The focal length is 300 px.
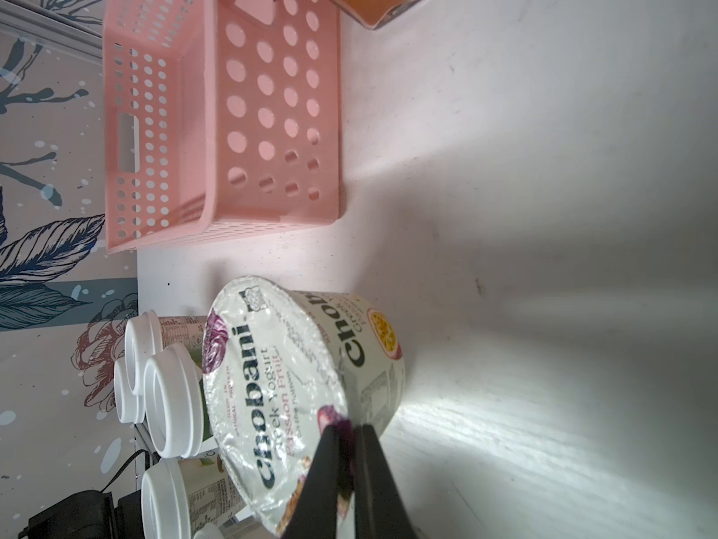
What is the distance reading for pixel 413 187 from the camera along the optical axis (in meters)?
0.149

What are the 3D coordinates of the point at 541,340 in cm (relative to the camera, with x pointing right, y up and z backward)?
(6.7, -2.5, -11.6)

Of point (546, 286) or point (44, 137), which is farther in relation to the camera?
point (44, 137)

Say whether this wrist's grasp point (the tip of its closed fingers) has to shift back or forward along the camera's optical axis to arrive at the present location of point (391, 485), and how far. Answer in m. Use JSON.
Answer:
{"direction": "back", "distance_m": 0.026}

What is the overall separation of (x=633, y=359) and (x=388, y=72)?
152 millimetres

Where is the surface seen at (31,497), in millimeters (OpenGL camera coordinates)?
(-619, -401, -541)

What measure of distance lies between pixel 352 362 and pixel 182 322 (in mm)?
244

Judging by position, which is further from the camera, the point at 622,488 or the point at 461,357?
the point at 461,357

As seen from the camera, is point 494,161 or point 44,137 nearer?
point 494,161

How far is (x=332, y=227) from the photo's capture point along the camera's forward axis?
0.620 feet

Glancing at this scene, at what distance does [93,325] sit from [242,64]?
2.411 feet

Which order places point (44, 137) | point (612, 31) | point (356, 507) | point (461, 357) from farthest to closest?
point (44, 137), point (461, 357), point (612, 31), point (356, 507)

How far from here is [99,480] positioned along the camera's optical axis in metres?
0.612

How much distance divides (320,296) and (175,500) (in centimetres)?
21.2

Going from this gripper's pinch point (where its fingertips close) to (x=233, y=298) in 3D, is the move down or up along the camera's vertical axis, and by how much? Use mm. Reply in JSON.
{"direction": "up", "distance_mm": 38}

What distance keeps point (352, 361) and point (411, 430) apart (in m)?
0.079

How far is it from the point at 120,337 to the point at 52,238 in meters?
0.227

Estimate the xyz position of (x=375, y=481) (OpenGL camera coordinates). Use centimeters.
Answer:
(0.4, -4.6, -7.0)

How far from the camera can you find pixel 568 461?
112 millimetres

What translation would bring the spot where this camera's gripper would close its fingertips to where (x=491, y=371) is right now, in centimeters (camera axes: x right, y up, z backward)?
(5.9, 1.0, -3.3)

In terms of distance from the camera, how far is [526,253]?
0.118m

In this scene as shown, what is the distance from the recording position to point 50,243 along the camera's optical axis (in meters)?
0.570

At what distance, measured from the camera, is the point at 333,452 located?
80 mm

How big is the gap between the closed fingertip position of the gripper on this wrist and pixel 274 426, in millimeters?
37

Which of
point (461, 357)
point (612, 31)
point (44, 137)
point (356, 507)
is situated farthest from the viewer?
point (44, 137)

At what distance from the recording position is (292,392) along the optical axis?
112mm

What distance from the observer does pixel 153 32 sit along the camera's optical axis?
1.147 feet
